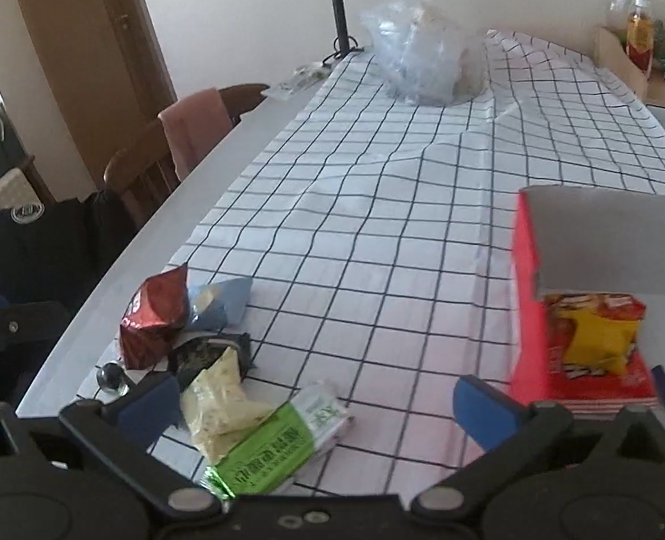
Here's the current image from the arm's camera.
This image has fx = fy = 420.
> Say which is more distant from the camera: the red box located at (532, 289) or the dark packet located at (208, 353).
dark packet
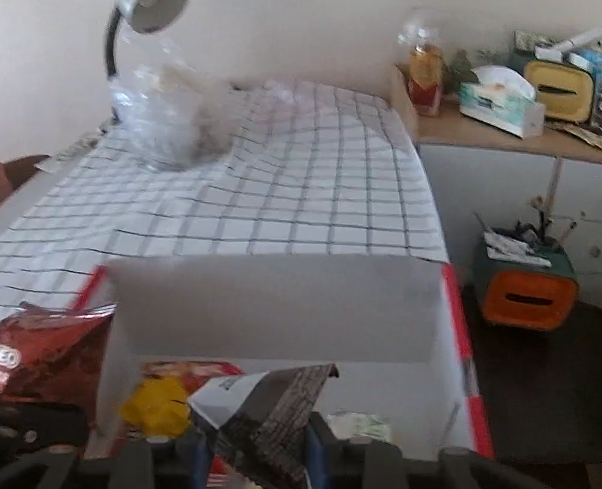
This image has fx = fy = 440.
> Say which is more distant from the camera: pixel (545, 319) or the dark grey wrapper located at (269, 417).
pixel (545, 319)
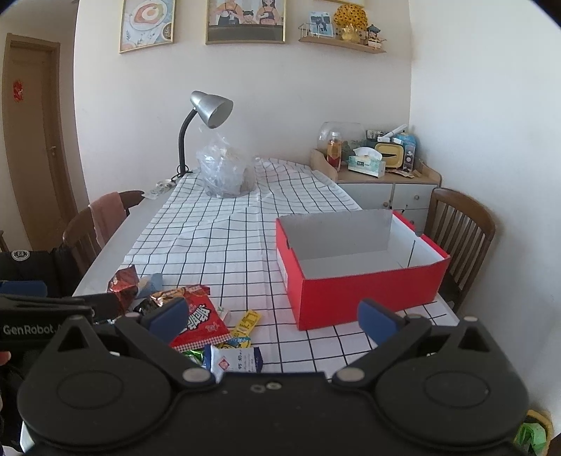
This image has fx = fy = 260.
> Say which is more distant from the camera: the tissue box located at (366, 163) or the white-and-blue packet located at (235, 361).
tissue box
